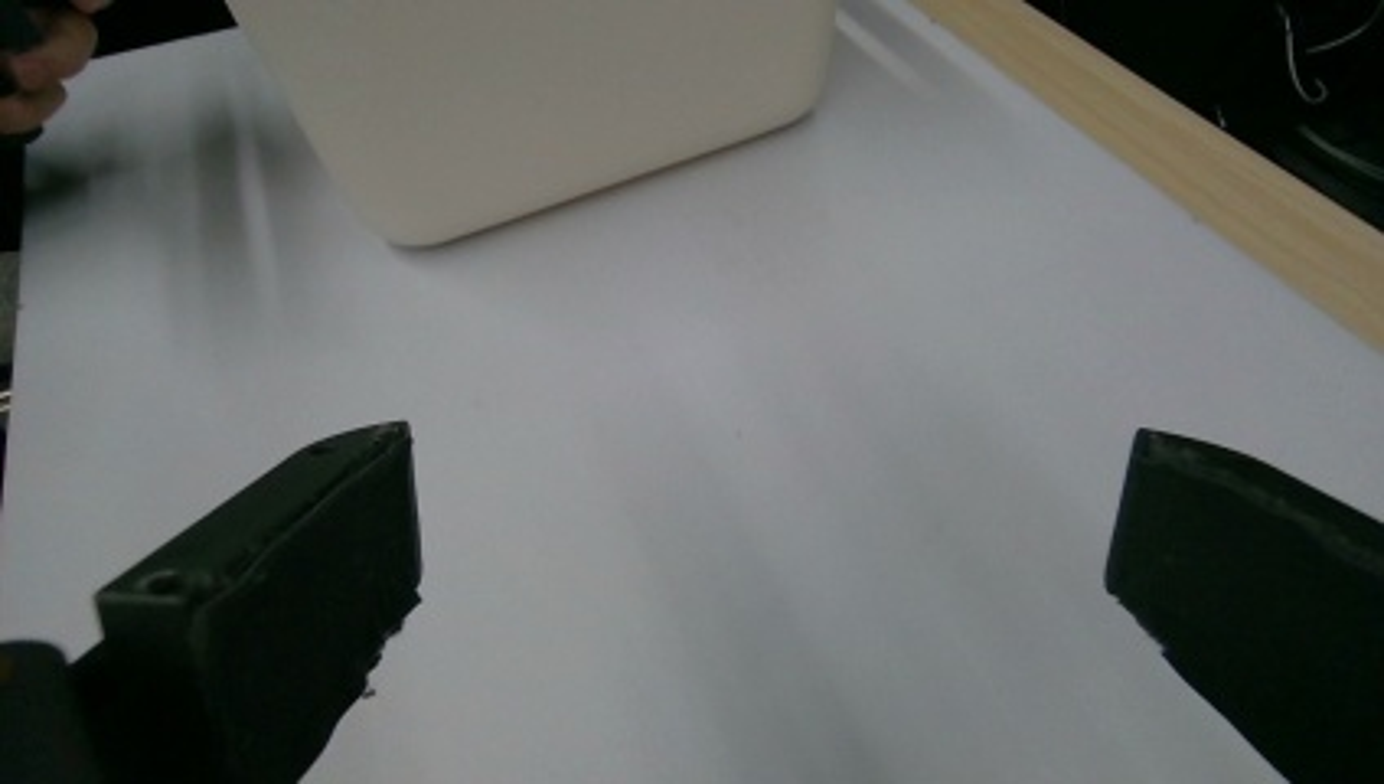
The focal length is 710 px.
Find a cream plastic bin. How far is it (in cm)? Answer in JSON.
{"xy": [481, 106], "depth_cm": 27.7}
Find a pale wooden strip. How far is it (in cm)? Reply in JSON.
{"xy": [1310, 240], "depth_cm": 34.5}
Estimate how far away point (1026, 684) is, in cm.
21.4
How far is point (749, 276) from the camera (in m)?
0.315
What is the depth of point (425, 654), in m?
0.225
